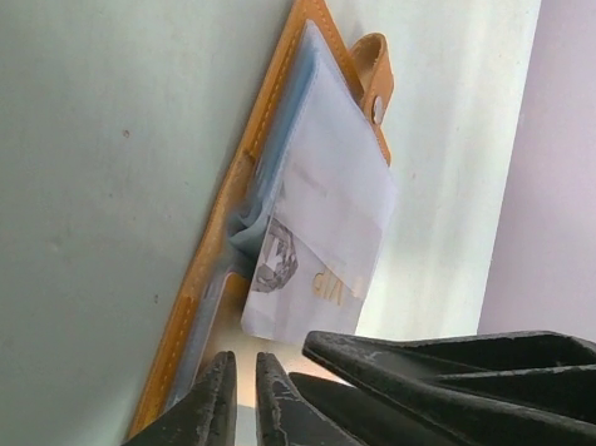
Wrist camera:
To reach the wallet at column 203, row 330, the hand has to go left.
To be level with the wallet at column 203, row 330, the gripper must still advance 1 cm.
